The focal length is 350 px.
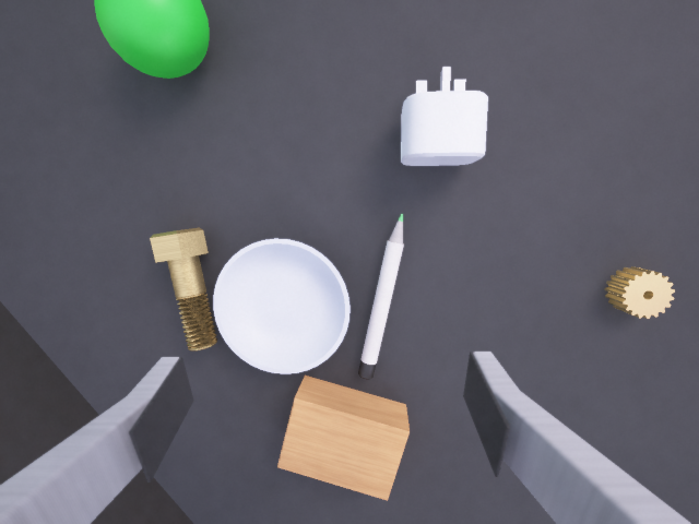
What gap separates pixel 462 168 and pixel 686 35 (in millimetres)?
143

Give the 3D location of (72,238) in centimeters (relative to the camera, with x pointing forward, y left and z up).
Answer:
(25.4, 20.2, 1.7)

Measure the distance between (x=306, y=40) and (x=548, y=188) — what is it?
180 millimetres

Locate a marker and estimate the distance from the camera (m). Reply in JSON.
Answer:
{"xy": [381, 301], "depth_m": 0.229}

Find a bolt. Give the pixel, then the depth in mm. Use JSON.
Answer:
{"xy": [188, 282], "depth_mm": 226}

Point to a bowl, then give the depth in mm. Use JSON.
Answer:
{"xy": [281, 306], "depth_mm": 243}

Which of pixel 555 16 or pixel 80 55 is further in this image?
pixel 80 55

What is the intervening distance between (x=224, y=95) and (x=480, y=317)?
0.226m

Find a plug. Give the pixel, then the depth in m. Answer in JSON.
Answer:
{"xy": [443, 124], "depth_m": 0.179}

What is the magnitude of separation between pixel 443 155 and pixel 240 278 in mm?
151

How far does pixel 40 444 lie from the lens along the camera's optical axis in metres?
0.464

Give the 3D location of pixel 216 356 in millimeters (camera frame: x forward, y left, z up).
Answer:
(258, 99, -70)

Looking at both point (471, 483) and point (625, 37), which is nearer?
point (625, 37)

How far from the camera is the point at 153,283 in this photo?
0.254 metres

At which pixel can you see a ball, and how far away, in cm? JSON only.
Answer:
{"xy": [156, 34], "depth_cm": 18.0}

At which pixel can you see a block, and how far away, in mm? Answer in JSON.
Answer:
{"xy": [345, 437], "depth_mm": 223}

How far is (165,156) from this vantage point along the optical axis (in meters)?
0.239

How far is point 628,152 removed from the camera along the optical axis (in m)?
0.213

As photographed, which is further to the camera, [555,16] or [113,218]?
[113,218]

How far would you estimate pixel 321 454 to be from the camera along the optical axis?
0.226 m

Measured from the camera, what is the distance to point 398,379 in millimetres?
248

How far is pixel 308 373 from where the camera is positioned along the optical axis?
0.254 m

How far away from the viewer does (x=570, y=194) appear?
0.220m
